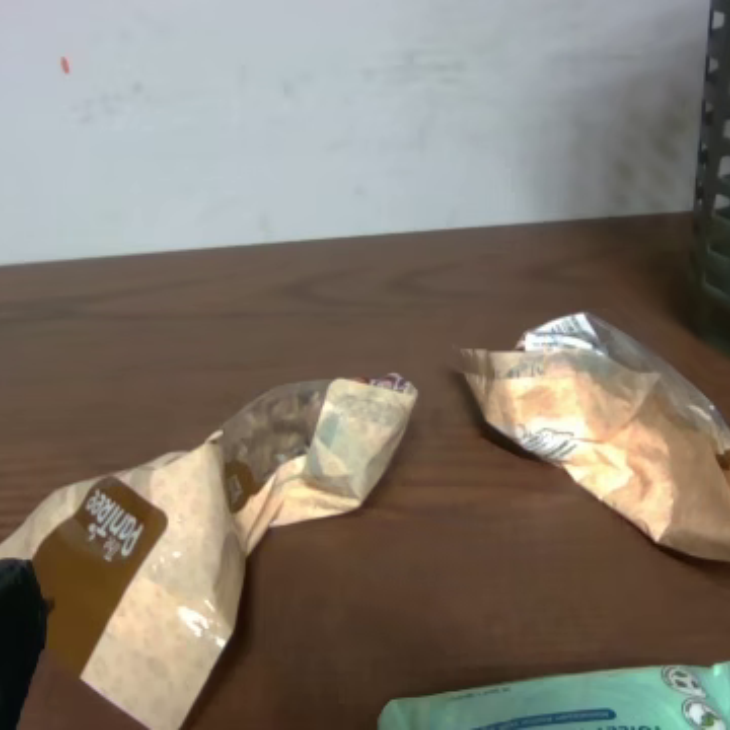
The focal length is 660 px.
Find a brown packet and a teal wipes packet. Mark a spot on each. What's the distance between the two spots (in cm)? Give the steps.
Brown packet: pixel (138, 538), depth ≈ 26.0 cm
Teal wipes packet: pixel (658, 698), depth ≈ 20.1 cm
Gap in the image plane ≈ 18.2 cm
Depth gap = 26.0 − 20.1 = 5.9 cm
Straight-line distance = √(gap in the image plane² + depth gap²) = √(18.2² + 5.9²) = 19.1 cm
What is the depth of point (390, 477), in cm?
34.9
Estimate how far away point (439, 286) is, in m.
0.53
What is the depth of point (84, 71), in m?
0.54
